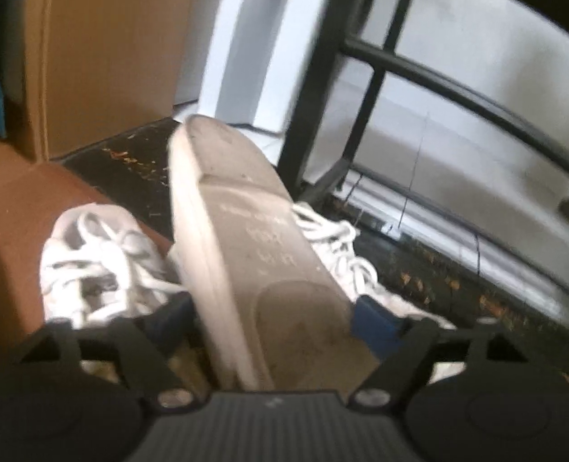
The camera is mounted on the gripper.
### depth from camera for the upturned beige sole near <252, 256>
Around 12.5 cm.

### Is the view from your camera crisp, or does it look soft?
It looks soft and somewhat blurry, with little fine detail.

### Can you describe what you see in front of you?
I see a shoe with its sole facing me, just beyond my dark gripper, and white lace-up shoes around it. Behind them is a black metal frame in front of a pale background. A brown panel stands at the upper left, with a reddish-brown surface below it.

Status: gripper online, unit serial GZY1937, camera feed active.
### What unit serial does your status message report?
GZY1937

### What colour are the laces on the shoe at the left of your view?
The laces are white.

